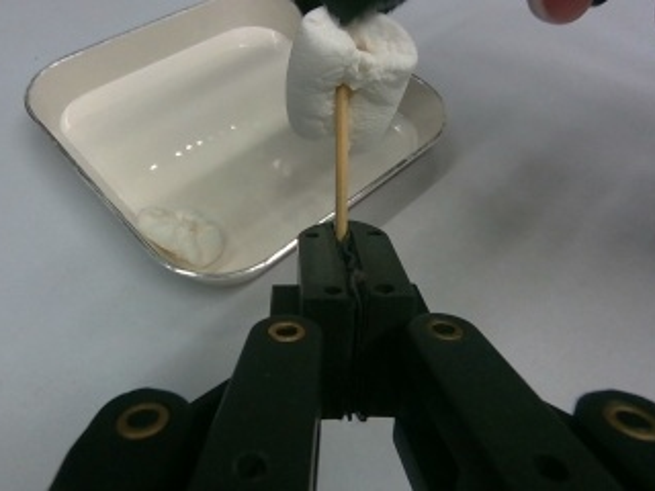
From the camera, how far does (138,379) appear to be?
0.472 ft

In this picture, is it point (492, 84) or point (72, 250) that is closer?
point (72, 250)

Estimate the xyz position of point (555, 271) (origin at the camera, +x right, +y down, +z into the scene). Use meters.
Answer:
(0.092, 0.010, 0.187)

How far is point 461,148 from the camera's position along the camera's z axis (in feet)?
0.726

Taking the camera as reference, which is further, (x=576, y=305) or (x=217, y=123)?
(x=217, y=123)

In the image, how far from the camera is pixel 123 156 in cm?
19.5

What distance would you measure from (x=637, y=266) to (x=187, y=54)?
240 millimetres

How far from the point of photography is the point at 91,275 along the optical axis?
0.535ft

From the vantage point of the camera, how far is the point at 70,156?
171mm

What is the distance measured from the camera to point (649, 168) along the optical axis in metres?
0.227

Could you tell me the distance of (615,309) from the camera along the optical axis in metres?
0.180

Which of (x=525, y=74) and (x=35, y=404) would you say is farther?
(x=525, y=74)

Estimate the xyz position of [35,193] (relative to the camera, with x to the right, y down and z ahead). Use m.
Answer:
(-0.125, -0.022, 0.181)

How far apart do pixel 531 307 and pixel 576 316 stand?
0.67 inches

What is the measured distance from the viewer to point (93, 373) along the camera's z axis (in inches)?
5.63

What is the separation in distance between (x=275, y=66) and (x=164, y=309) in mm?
150

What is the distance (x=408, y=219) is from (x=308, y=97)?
0.297 ft
